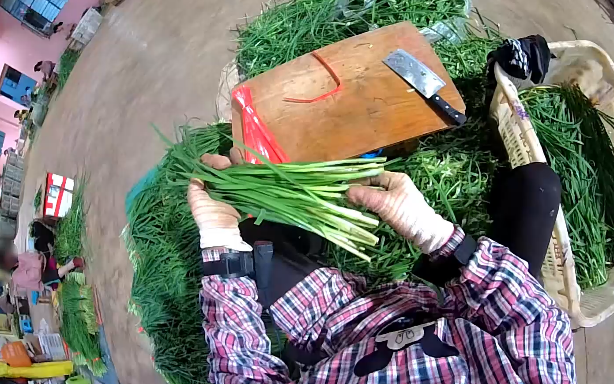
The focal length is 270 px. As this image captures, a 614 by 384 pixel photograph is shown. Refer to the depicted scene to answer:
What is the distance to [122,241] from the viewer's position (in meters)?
1.285

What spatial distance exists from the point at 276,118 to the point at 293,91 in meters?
0.089

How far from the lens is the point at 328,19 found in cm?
90.8

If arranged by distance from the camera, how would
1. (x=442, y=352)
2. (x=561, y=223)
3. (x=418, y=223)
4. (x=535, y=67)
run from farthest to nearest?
(x=535, y=67) > (x=561, y=223) > (x=418, y=223) > (x=442, y=352)

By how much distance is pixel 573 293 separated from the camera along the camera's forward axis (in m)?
0.306

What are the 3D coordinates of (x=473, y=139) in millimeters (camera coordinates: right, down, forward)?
(492, -156, 685)

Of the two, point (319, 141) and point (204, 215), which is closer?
point (204, 215)

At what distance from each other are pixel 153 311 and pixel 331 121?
950 millimetres

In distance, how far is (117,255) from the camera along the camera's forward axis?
1284 mm

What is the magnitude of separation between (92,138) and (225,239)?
2182mm

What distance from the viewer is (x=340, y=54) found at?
27.01 inches

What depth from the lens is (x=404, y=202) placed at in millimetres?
314

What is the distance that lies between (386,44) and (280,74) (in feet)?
1.041

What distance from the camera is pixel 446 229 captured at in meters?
0.300

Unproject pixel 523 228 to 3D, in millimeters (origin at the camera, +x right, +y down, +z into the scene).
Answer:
(322, 57, 310)

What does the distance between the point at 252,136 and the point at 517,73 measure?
0.680 metres

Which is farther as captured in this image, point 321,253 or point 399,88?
point 321,253

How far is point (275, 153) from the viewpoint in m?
0.666

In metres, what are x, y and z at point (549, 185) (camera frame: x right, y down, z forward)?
(0.373, -0.008, 0.293)

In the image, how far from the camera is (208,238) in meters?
0.366

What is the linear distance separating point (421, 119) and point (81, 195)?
7.490 ft

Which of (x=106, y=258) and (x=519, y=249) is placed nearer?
(x=519, y=249)

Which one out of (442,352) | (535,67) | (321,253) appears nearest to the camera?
(442,352)
